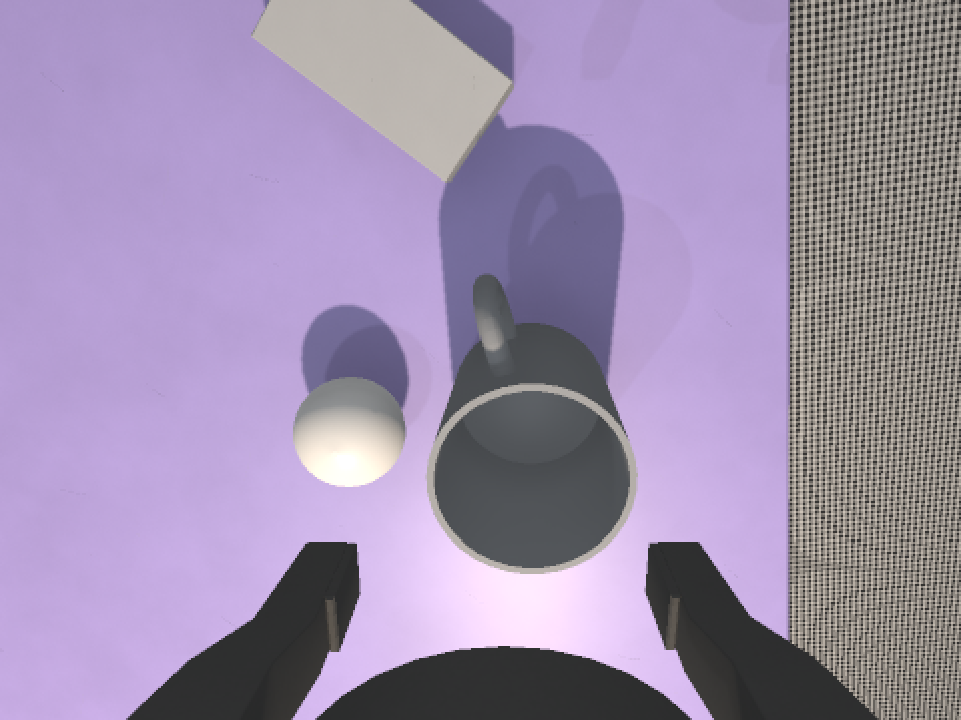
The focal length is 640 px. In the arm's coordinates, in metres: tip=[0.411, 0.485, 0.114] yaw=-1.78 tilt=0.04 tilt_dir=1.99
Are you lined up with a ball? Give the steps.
Ball: pixel (350, 432)
Where the gripper would land: (515, 347)
Gap right in the image ≈ -0.078 m
Gap up in the image ≈ -0.029 m
Image right, in the arm's axes = (cos(yaw), sin(yaw)) = (cos(-1.78), sin(-1.78)) = (-0.208, -0.978)
Image up, in the arm's axes = (-sin(yaw), cos(yaw)) = (0.978, -0.208)
Move = gap right × image right + gap up × image up = -0.078 × (-0.208, -0.978) + (-0.029) × (0.978, -0.208) = (-0.012, 0.082) m
New position = tip + move = (0.411, 0.485) + (-0.012, 0.082) = (0.399, 0.567) m
Distance to move = √((-0.012)² + 0.082²) = 0.083 m
Lined up (within 0.02 m)? 0.083 ≥ 0.02, so no
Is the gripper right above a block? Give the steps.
Block: pixel (392, 73)
Where the gripper would land: (515, 347)
Gap right in the image ≈ -0.054 m
Gap up in the image ≈ 0.130 m
Image right, in the arm's axes = (cos(yaw), sin(yaw)) = (cos(-1.78), sin(-1.78)) = (-0.208, -0.978)
Image up, in the arm's axes = (-sin(yaw), cos(yaw)) = (0.978, -0.208)
Move = gap right × image right + gap up × image up = -0.054 × (-0.208, -0.978) + 0.130 × (0.978, -0.208) = (0.138, 0.026) m
New position = tip + move = (0.411, 0.485) + (0.138, 0.026) = (0.549, 0.511) m
Distance to move = √(0.138² + 0.026²) = 0.140 m
Lined up (within 0.02 m)? 0.140 ≥ 0.02, so no
